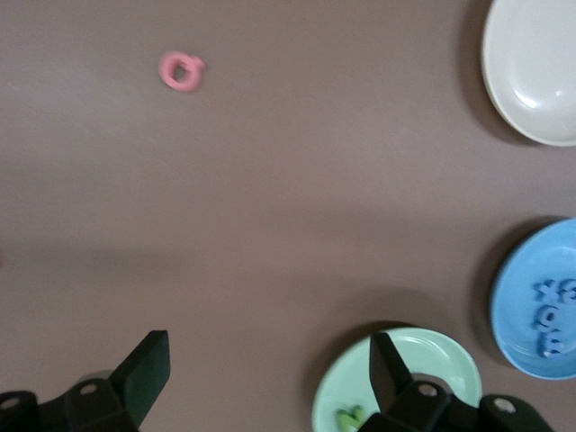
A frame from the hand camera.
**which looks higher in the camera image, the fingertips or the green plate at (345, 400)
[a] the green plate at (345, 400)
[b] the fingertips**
b

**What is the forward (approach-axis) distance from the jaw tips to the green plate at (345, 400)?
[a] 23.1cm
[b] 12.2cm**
a

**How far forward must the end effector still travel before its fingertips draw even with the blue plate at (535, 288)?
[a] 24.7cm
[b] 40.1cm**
a

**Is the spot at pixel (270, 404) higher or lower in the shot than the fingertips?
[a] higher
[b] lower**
b

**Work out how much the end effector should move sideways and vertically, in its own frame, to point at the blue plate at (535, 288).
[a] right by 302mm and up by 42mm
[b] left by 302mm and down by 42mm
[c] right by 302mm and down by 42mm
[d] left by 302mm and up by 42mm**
c

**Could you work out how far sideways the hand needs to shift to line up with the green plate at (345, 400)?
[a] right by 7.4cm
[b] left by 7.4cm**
a

